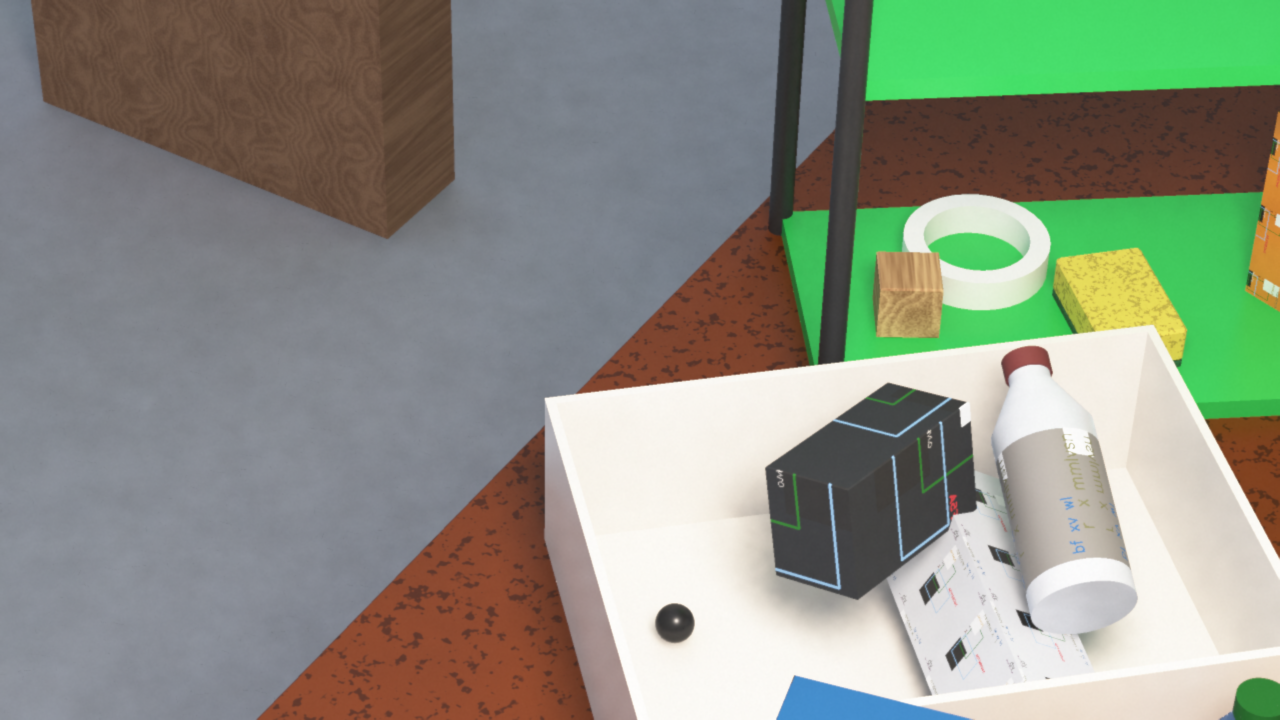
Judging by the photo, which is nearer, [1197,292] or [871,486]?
[871,486]

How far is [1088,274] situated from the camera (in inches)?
85.05

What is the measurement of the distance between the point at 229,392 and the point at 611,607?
5.781 ft

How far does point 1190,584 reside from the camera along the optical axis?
6.480 feet

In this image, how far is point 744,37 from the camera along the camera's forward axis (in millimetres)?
4069

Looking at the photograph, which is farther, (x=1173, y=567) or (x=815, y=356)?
(x=815, y=356)

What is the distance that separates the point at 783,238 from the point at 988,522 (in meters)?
0.408

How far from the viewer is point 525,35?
4.062 m

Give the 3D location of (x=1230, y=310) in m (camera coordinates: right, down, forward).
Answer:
(0.416, -0.035, 2.187)

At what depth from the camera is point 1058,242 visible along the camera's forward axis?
224.4 cm

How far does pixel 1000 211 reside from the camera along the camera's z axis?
223.1cm

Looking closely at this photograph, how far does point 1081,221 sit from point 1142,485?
28.6 centimetres

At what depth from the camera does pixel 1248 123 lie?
2390mm

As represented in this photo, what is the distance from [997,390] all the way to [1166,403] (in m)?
0.108

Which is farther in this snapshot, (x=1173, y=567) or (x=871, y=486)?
(x=1173, y=567)

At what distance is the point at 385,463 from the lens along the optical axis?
340.6cm

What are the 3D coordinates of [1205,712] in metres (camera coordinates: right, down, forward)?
(0.327, 0.204, 1.793)

